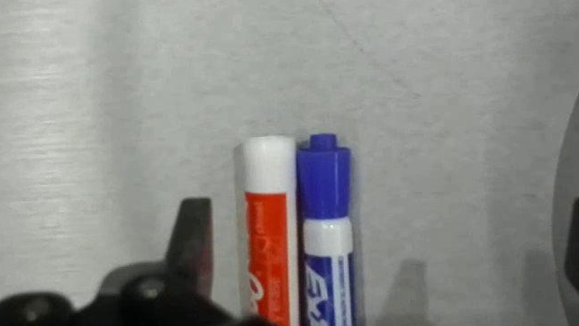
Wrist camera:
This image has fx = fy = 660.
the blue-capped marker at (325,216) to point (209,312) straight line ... 11.4cm
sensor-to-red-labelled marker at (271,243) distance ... 21.9cm
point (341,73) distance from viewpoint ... 23.2cm
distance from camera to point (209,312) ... 10.9cm
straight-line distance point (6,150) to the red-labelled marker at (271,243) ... 10.0cm
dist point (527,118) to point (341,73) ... 6.7cm
